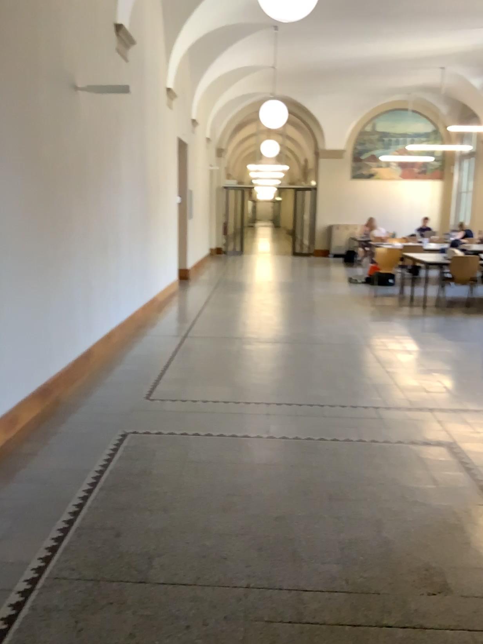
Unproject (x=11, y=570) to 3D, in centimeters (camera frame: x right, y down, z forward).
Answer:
(-92, 100, 254)

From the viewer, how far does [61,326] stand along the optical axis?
483 centimetres

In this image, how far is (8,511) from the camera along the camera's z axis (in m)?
3.01

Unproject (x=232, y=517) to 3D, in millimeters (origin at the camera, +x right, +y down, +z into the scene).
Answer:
(-45, 932, 3027)

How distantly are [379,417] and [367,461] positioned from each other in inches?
32.4

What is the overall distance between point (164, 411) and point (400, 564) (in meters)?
2.25

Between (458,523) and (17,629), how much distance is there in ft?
6.51

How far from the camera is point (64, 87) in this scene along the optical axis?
15.4ft

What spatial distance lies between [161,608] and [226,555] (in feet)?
1.42

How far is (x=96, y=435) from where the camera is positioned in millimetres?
4033

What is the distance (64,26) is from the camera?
471 centimetres

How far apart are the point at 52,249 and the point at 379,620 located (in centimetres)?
332

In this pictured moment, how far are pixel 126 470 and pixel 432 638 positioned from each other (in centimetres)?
186

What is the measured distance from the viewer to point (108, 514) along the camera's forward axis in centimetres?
302

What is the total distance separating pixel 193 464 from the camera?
3.63 meters

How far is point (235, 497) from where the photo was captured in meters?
3.24

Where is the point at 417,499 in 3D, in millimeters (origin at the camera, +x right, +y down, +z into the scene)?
(898, 908, 3257)

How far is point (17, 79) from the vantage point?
151 inches
